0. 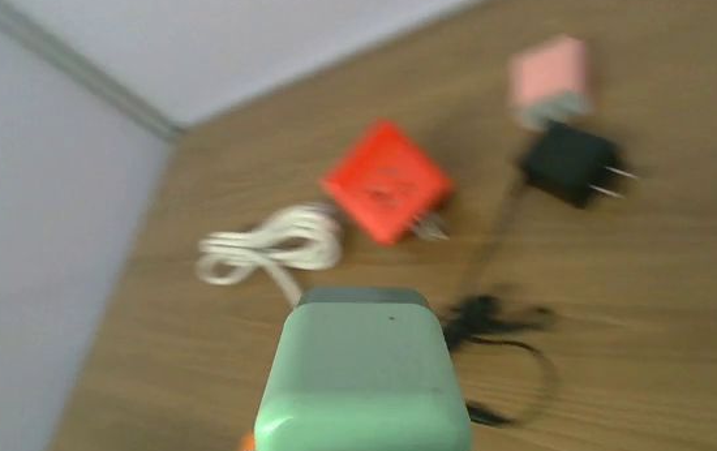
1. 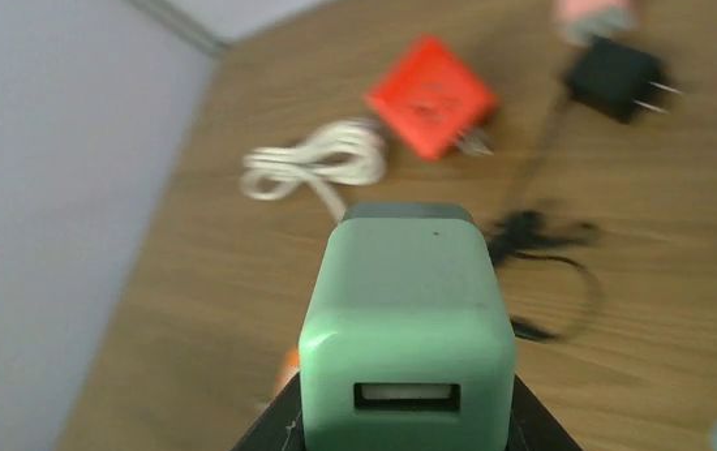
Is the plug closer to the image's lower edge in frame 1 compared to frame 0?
no
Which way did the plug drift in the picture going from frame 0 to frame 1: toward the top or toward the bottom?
toward the top
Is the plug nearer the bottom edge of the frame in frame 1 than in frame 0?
no
